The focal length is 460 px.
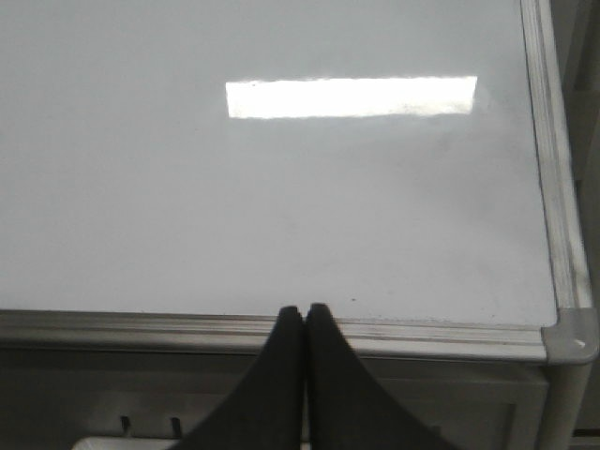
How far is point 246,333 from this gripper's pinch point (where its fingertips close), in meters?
0.161

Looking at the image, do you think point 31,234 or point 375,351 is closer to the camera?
point 375,351

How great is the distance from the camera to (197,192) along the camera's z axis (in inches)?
11.67

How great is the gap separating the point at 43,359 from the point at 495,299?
279 mm

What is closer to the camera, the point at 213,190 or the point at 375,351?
the point at 375,351

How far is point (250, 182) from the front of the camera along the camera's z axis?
0.974 feet

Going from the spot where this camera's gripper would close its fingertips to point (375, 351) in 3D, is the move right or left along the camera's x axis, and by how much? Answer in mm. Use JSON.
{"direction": "right", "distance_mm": 40}

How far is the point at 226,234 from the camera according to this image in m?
0.288

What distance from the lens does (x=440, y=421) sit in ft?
0.970

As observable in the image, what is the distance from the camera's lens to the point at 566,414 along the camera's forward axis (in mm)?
281

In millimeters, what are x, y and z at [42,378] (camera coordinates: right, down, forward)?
(-174, 109, 309)

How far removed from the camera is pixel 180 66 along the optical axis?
1.053ft

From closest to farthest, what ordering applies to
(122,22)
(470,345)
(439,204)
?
(470,345)
(439,204)
(122,22)

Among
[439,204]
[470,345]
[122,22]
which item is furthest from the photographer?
[122,22]

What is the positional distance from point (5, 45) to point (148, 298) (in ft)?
0.703

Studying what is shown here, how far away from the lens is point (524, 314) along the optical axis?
26.9 cm

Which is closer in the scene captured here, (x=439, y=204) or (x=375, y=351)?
(x=375, y=351)

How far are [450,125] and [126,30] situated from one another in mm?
236

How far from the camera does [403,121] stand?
0.305m

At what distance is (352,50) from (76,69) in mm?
192

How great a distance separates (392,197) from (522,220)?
7.9 centimetres

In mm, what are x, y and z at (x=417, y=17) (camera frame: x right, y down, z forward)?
(80, -139, 326)

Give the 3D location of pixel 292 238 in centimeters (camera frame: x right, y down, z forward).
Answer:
(-0.7, 1.5, 28.6)

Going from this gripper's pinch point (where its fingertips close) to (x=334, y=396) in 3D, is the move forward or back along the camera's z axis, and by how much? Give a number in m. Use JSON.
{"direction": "back", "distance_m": 0.043}

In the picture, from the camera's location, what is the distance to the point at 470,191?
29.0 cm

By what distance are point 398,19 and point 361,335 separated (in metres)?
0.219

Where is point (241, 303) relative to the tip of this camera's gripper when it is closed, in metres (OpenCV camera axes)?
(-0.038, 0.021, 0.160)
